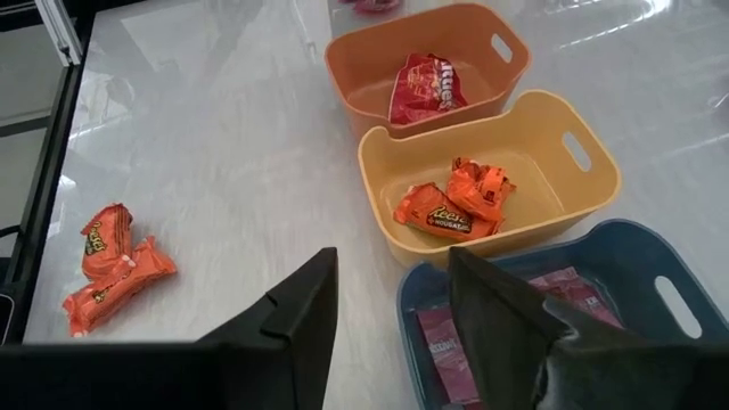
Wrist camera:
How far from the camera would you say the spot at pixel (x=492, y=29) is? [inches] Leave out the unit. 12.8
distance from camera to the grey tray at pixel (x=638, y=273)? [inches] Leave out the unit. 8.6
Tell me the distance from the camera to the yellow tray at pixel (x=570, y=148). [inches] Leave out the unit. 10.4
